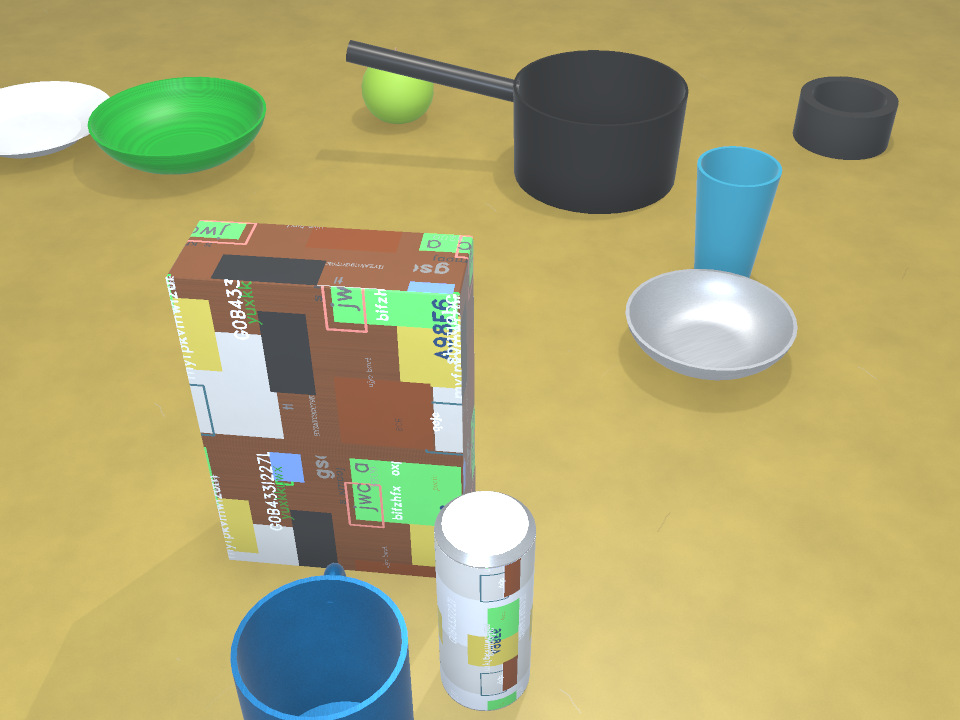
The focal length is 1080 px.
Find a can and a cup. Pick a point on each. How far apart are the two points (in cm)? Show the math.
Can: at (485, 598), depth ≈ 55.8 cm
Cup: at (733, 207), depth ≈ 88.8 cm
Offset across the image ≈ 32.2 cm
Depth offset = 88.8 - 55.8 = 33.0 cm
Straight-line distance = √(offset across the image² + depth offset²) = √(32.2² + 33.0²) = 46.1 cm
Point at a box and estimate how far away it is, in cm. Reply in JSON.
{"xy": [330, 387], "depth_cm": 60.8}
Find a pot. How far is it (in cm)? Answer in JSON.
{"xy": [572, 149], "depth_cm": 101.1}
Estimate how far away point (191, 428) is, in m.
0.815
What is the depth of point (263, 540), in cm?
69.8
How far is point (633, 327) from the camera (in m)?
0.855
